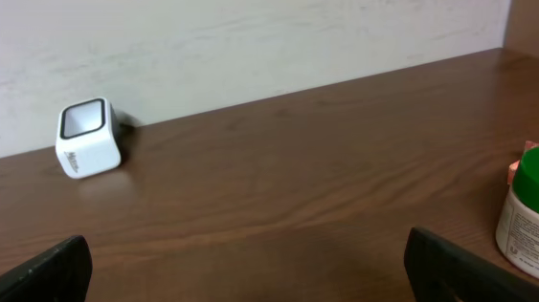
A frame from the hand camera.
Tell me which is closer to the gripper: the small white cube @ (88, 139) or the green cap @ (537, 180).
[A] the small white cube [B] the green cap
[B] the green cap
